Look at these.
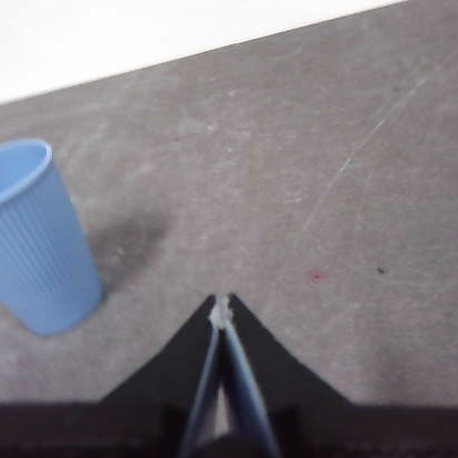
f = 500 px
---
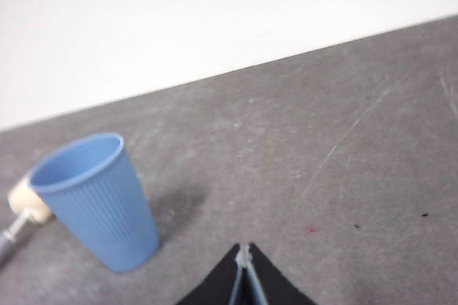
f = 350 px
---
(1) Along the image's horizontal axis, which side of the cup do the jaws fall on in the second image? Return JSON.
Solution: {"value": "right"}
